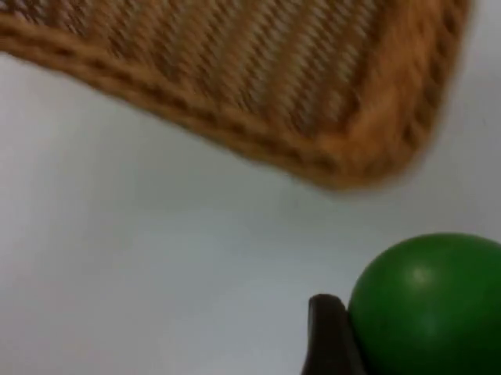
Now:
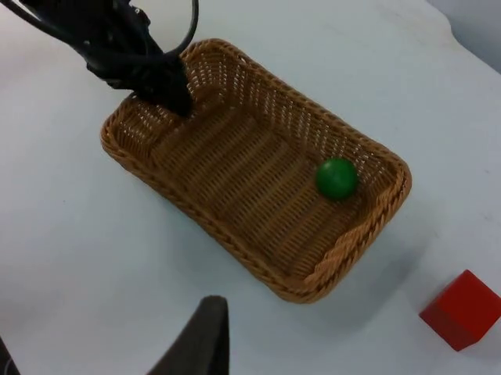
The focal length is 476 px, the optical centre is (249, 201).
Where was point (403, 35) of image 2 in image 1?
out of view
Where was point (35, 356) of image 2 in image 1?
out of view
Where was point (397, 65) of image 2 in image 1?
out of view
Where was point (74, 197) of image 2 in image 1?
[14, 208]
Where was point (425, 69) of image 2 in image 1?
out of view
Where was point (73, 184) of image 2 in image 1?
[13, 187]
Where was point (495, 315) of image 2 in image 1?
out of view
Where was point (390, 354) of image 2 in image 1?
out of view
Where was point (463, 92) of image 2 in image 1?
out of view
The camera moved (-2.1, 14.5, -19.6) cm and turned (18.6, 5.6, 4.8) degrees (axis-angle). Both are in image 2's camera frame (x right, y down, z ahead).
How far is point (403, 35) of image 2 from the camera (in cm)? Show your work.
Match in image 1: out of view, so can't triangulate
Depth by eye ≈ 68.7 cm
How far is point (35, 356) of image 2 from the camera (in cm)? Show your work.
Match in image 1: out of view, so can't triangulate
Depth by eye ≈ 44.8 cm
